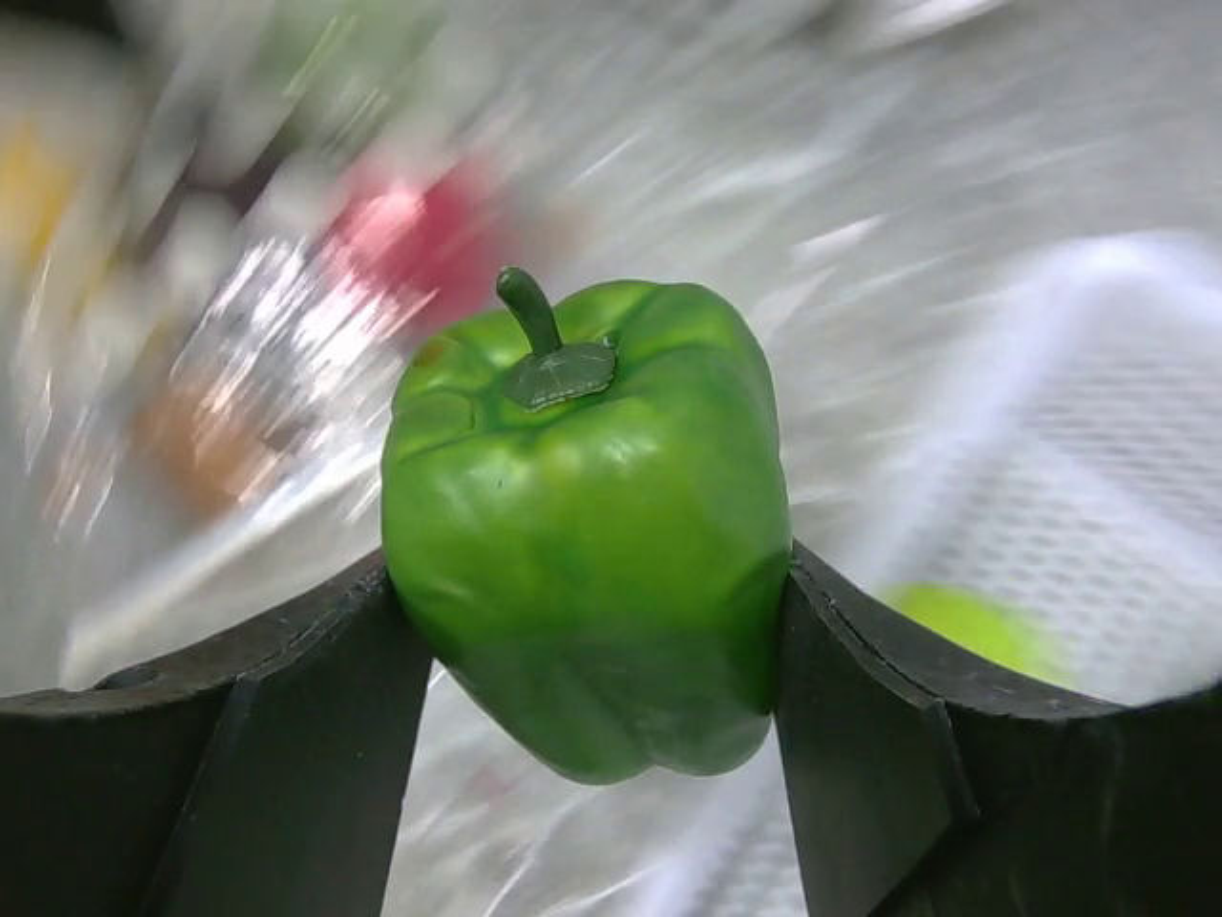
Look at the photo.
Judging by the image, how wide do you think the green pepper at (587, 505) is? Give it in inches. 2.5 inches
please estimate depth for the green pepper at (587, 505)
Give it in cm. 10.4 centimetres
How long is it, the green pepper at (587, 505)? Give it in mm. 91 millimetres
